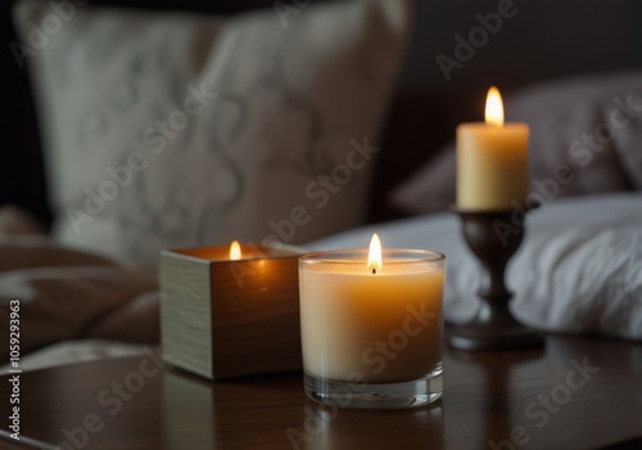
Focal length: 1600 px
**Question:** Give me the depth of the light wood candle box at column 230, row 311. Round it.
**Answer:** 103 cm.

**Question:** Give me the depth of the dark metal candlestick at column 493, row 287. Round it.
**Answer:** 113 cm.

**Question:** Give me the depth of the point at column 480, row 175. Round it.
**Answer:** 112 cm.

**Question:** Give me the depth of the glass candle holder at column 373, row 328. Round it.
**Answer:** 93 cm.

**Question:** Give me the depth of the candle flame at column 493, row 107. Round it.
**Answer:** 113 cm.

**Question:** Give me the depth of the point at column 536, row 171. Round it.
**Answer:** 159 cm.

